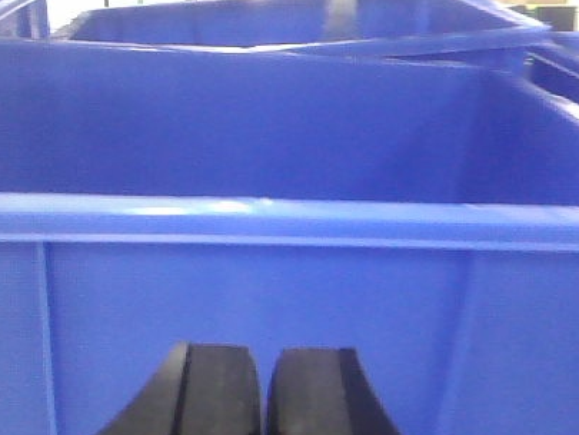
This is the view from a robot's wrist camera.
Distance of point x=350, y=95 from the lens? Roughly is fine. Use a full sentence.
The range from the camera to point x=350, y=95 is 63 centimetres.

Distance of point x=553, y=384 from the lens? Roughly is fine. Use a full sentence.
The range from the camera to point x=553, y=384 is 37 centimetres.

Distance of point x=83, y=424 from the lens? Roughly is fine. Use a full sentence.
The range from the camera to point x=83, y=424 is 35 centimetres.

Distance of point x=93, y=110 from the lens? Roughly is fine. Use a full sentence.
The range from the camera to point x=93, y=110 is 60 centimetres.

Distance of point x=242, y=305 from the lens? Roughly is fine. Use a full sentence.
The range from the camera to point x=242, y=305 is 33 centimetres.

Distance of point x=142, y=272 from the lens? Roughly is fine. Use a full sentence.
The range from the camera to point x=142, y=272 is 31 centimetres.

